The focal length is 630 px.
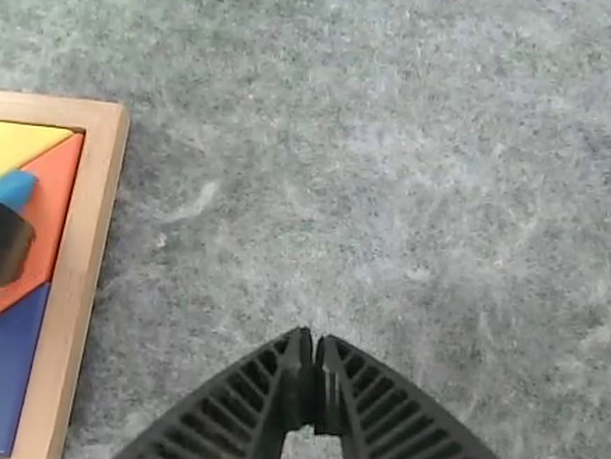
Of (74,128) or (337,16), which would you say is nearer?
(74,128)

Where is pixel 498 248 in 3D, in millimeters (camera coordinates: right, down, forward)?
(63, 6, 202)

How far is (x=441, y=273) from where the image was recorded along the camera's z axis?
19.9cm

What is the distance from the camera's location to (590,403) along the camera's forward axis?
0.603 feet

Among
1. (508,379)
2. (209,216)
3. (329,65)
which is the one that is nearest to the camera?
(508,379)

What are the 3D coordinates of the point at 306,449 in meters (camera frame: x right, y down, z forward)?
(0.000, 0.064, 0.181)

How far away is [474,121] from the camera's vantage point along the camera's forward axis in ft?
0.719

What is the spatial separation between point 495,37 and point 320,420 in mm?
166

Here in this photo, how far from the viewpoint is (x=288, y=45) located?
9.08 inches

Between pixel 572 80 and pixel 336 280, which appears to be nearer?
pixel 336 280

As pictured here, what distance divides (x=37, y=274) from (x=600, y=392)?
6.77 inches

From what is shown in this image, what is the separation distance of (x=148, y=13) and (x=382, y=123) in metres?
0.094

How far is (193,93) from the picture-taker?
224 millimetres

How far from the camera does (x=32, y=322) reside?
0.617 ft

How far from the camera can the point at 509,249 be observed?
0.201m

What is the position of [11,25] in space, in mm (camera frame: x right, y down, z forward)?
(-102, -71, 234)

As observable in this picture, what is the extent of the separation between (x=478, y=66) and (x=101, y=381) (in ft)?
0.541

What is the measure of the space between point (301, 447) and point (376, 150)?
10.0 cm

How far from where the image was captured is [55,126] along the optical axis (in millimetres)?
209

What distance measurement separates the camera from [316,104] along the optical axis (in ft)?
0.728

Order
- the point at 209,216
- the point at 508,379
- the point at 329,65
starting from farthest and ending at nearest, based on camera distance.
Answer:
the point at 329,65, the point at 209,216, the point at 508,379

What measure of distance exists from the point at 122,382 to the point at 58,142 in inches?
3.07
